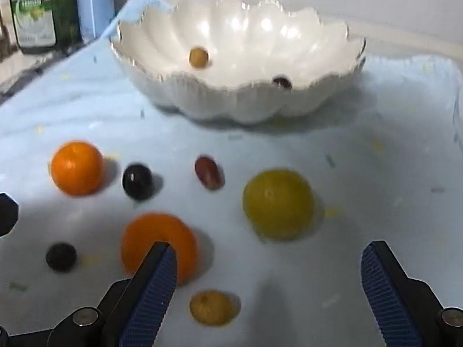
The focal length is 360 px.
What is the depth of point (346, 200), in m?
0.276
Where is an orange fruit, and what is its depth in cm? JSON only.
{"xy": [77, 166], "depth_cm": 24.0}
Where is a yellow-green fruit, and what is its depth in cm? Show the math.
Location: (279, 202)
Opposite edges: (279, 168), (279, 240)
Size in the image = 240 - 168 = 72 px
Actual size ≈ 4.7 cm
Distance from the camera = focal length * actual size / size in the image = 360 * 4.7 / 72 = 23.5 cm
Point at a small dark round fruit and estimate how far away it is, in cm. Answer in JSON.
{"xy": [137, 176], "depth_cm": 25.0}
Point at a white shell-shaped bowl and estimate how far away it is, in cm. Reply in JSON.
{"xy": [253, 44], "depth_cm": 48.3}
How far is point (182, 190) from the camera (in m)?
0.270
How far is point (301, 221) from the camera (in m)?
0.226
